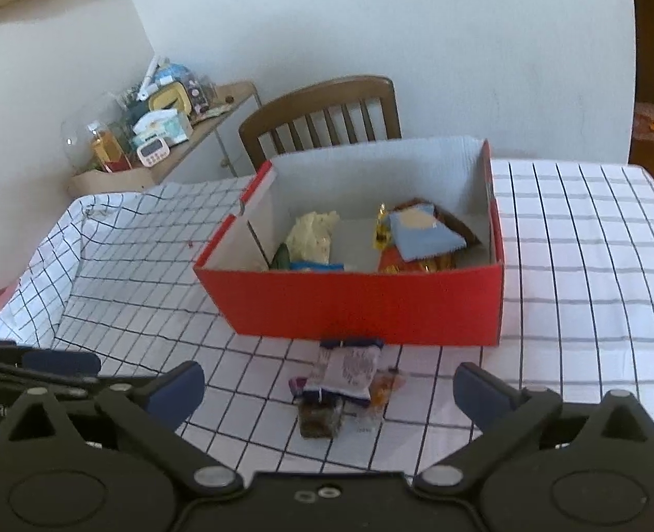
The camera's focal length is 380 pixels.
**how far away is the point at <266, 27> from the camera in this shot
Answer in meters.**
Approximately 1.070 m

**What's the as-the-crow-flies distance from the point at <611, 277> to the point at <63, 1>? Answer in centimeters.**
Approximately 145.9 cm

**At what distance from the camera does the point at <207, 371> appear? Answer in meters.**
Approximately 0.400 m

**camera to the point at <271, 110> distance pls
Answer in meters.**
Approximately 0.997 m

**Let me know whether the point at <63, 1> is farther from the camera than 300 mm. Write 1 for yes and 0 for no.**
1

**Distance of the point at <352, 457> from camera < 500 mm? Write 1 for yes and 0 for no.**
1

